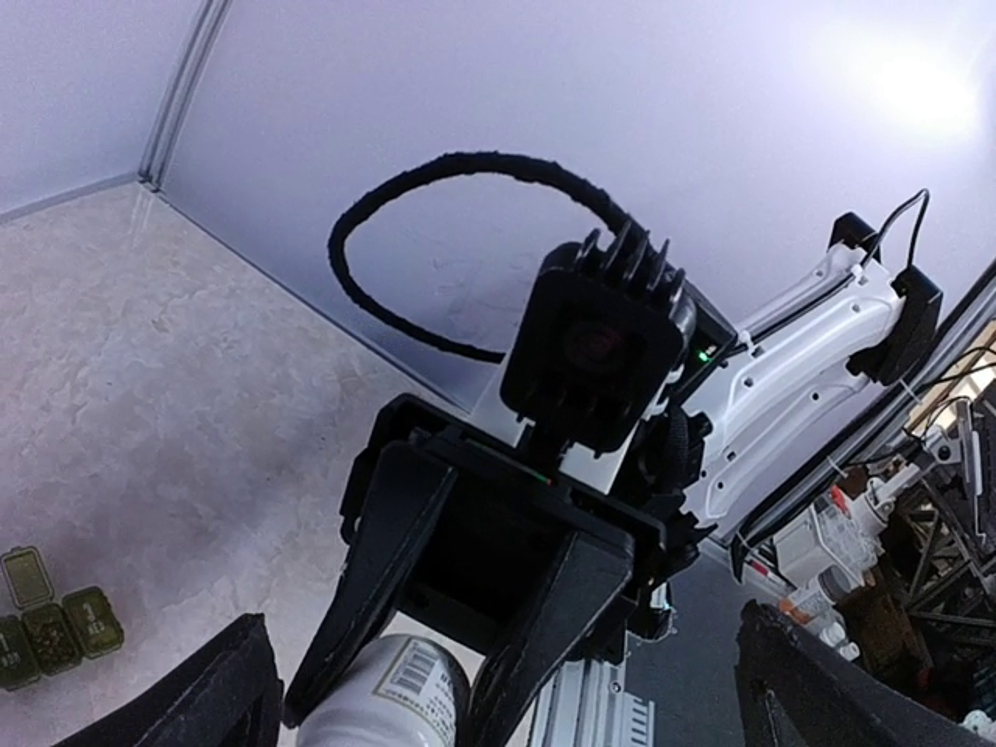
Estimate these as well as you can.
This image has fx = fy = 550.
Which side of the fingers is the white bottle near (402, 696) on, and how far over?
left by 21 millimetres
